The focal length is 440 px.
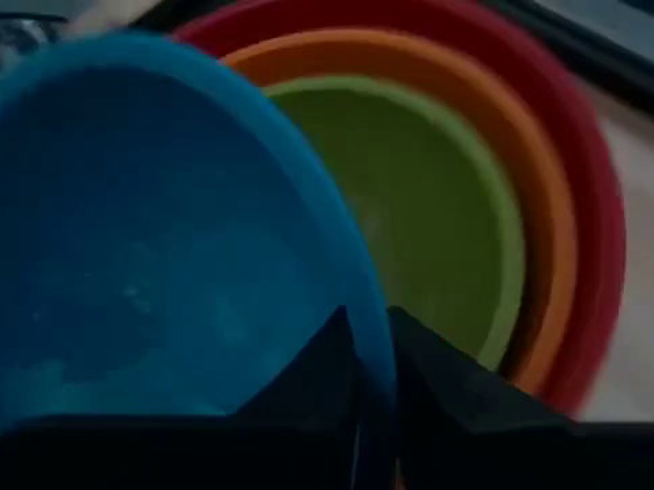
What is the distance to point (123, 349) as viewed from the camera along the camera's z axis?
5.96 inches

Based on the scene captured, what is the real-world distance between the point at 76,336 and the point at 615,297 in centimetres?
18.1

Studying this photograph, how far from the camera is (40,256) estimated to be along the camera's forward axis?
5.97 inches

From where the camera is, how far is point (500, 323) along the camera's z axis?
148 mm

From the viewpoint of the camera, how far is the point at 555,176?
0.523 feet

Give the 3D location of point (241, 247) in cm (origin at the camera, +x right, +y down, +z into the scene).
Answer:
(-2.5, 0.1, 13.0)

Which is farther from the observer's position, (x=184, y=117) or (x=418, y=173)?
(x=418, y=173)

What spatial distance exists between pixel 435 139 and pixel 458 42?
1.80 inches

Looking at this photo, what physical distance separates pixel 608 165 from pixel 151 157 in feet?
0.492

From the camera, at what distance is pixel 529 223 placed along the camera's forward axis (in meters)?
0.164

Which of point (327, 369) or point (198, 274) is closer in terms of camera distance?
point (327, 369)

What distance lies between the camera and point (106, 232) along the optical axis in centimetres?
14.7

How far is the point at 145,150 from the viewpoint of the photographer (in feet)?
0.425

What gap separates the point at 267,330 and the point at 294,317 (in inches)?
0.46

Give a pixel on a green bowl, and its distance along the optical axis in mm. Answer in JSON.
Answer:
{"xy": [433, 204], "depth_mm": 194}

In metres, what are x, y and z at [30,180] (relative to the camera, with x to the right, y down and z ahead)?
(-0.096, -0.021, 0.142)

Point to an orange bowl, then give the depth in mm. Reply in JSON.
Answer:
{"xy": [541, 204], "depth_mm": 160}

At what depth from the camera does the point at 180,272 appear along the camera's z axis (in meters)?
0.143

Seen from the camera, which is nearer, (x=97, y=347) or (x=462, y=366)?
(x=462, y=366)
